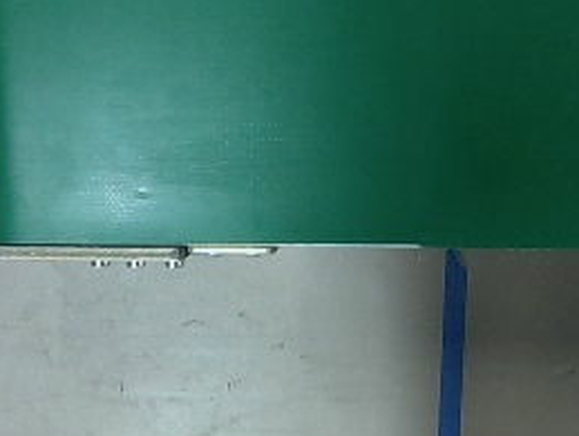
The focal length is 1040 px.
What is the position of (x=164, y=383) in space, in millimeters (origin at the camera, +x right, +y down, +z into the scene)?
(-56, 75, 477)

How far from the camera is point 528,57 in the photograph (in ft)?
1.246

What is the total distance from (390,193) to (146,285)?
137mm

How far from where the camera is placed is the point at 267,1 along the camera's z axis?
1.263 feet

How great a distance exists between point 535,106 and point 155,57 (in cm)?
14.3

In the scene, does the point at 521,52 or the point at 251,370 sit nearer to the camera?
the point at 521,52

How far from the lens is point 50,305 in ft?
1.564

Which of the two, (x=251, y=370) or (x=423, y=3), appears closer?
(x=423, y=3)

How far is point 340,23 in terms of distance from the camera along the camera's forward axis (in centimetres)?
38.4

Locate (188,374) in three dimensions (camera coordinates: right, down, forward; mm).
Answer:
(-45, 71, 476)

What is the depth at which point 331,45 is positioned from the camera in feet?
1.264

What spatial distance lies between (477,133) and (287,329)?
0.453 feet

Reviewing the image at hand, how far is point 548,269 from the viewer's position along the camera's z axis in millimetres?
456

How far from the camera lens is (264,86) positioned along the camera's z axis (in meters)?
0.389

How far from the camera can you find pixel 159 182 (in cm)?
39.6

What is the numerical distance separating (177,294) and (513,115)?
176mm

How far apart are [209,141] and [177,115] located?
0.050ft

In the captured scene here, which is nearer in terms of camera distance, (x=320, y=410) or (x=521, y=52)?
(x=521, y=52)

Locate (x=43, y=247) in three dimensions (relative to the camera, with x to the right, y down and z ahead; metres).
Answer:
(-0.093, 0.011, 0.402)

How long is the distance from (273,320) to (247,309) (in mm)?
13

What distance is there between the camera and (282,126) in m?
0.390
